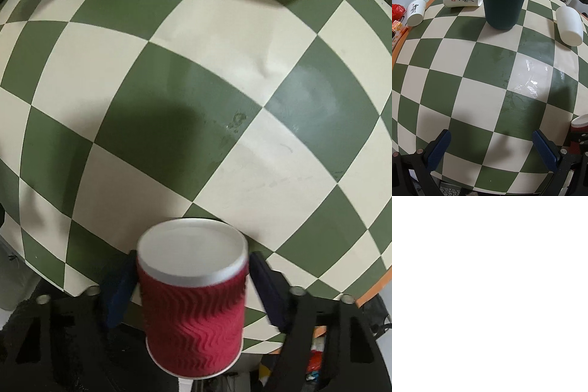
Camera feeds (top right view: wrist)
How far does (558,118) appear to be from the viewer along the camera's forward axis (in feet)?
0.53

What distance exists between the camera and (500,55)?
169mm

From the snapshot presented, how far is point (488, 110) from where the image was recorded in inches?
6.55

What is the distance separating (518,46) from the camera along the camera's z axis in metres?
0.17

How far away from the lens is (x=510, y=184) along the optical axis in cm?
15.8

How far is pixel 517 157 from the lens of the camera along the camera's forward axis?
161 mm

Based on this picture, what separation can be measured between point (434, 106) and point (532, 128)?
0.616ft

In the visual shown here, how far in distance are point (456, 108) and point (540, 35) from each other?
23.0 centimetres

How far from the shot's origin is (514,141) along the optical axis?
0.534ft

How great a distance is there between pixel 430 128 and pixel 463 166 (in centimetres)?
10.3

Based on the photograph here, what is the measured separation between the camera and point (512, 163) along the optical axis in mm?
161

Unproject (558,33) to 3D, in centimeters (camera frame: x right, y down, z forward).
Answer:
(16.9, -16.2, 16.7)

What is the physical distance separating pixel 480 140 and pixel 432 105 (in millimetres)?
112

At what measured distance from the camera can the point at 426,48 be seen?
17.6cm

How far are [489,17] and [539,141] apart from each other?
8.13 inches

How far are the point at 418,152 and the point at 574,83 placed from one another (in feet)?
0.93

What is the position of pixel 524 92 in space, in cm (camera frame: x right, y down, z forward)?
(5.9, -0.9, 16.6)

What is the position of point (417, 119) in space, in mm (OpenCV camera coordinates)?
(-157, 45, 170)
